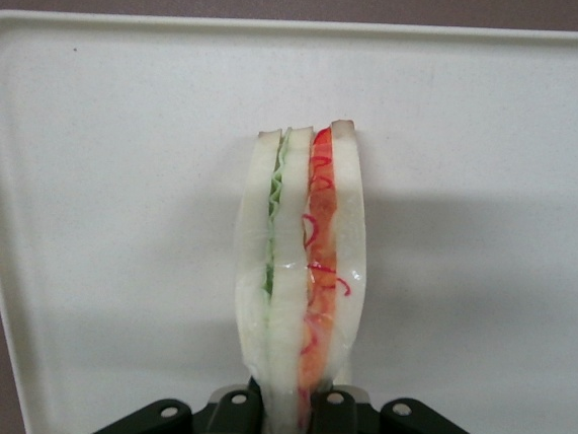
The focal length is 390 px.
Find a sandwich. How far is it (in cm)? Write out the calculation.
Location: (302, 263)
Opposite edges: (235, 300), (363, 300)
Size in pixels = 363 - 235 = 128 px
Real size ~ 4.6 cm
Depth = focal length * real size / size in pixels = 390 * 4.6 / 128 = 14.0 cm
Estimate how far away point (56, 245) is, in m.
0.217
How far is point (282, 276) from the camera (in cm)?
14.3
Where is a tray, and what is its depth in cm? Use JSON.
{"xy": [526, 196], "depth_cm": 21.5}
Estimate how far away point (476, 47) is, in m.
0.194
